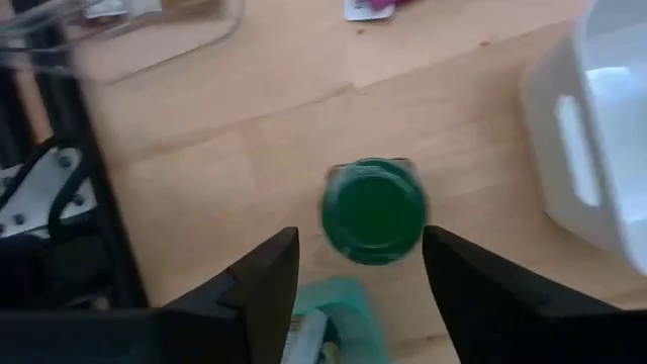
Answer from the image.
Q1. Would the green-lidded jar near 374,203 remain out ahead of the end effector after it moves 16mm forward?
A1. yep

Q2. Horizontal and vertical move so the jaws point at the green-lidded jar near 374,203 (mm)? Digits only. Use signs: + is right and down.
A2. 10, -2

